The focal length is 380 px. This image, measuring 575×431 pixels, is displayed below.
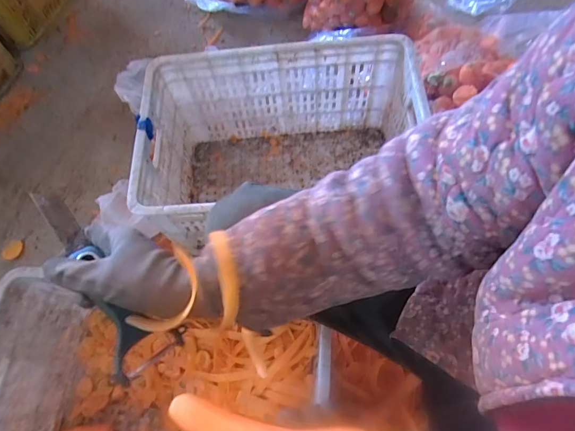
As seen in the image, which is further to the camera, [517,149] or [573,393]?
[517,149]

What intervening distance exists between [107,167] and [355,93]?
744mm

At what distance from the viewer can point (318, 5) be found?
108.9 cm

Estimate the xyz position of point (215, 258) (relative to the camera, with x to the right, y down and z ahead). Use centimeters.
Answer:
(-5.8, 3.5, 30.4)

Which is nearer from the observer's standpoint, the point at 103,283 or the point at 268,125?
the point at 103,283

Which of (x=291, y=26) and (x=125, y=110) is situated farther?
(x=291, y=26)

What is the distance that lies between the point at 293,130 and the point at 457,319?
0.763 m

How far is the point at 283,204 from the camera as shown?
0.316 meters

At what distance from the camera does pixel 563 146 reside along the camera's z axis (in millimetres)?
184

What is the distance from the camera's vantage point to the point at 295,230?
29.7 centimetres

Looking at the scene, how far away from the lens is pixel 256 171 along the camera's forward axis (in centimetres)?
97.8

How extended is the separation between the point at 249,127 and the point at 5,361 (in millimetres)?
717

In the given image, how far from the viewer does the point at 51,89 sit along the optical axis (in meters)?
1.217

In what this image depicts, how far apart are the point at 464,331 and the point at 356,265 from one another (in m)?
0.122

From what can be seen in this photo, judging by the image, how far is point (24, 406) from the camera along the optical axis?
0.652m

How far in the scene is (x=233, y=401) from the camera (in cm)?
72.1

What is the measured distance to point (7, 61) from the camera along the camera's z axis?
1299 millimetres

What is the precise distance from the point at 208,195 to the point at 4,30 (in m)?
1.065

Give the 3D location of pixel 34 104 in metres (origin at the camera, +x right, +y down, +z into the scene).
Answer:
(-0.797, -0.350, 1.181)

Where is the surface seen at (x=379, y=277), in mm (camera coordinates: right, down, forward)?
(74, 49, 299)

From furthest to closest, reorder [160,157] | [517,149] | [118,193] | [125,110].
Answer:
[125,110], [118,193], [160,157], [517,149]

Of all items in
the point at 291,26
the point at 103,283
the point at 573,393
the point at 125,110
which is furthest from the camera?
the point at 291,26

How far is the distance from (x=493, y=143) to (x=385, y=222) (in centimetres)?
9.3
